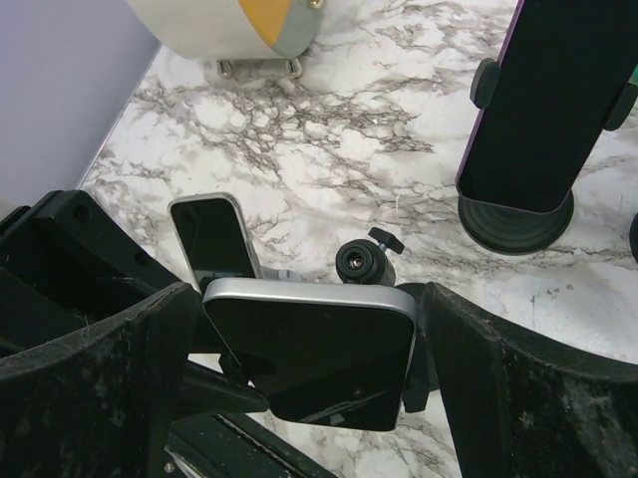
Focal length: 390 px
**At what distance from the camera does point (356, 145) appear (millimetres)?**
The z-distance from the camera to point (356, 145) is 510 millimetres.

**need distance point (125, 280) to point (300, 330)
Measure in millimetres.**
Going straight from point (125, 280) to point (300, 330) covers 92 millimetres.

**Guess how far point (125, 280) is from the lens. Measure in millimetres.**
Relative to the camera, point (125, 280) sits at a depth of 174 millimetres.

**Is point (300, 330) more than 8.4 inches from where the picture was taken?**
Nope

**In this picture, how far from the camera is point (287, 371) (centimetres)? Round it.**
Relative to the camera, point (287, 371) sits at a depth of 16 centimetres.

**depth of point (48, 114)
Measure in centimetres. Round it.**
The estimated depth of point (48, 114) from the camera is 64 centimetres.

